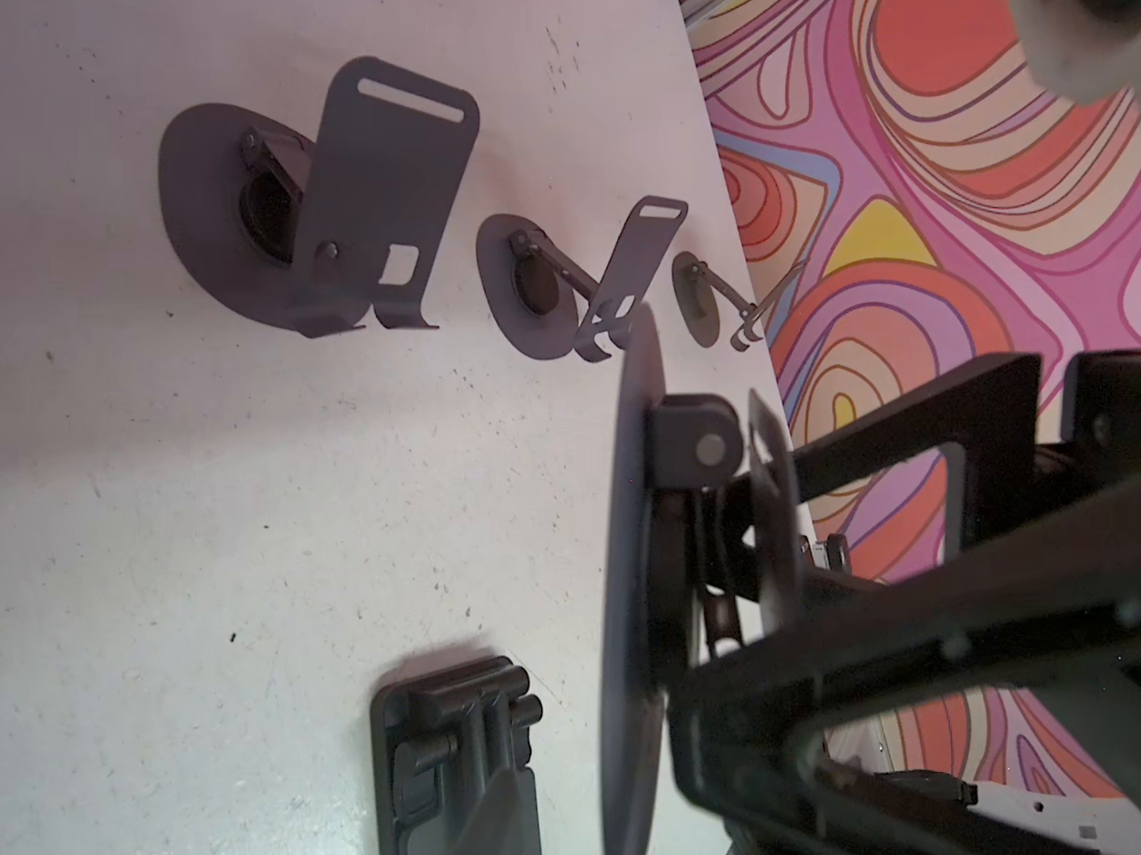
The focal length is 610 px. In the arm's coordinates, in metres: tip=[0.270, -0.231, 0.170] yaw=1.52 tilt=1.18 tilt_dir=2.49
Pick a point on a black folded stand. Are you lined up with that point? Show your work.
Black folded stand: pixel (456, 791)
Going straight down, the gripper lands at: (607, 802)
Error right in the picture ≈ 0.093 m (measured parallel to the ground, though from here the point appears left of the landing spot)
Error up in the picture ≈ -0.009 m
Picture right, in the arm's axes = (cos(yaw), sin(yaw)) = (cos(1.52), sin(1.52)) = (0.051, 0.999)
Picture up, in the arm's axes = (-sin(yaw), cos(yaw)) = (-0.999, 0.051)
Move = error right · picture right + error up · picture up = 0.093 · (0.051, 0.999) + (-0.009) · (-0.999, 0.051) = (0.014, 0.092) m
Goal = tip + move = (0.270, -0.231) + (0.014, 0.092) = (0.284, -0.139) m
Distance to move = √(0.014² + 0.092²) = 0.093 m
Lined up (within 0.02 m)? 0.093 ≥ 0.02, so no
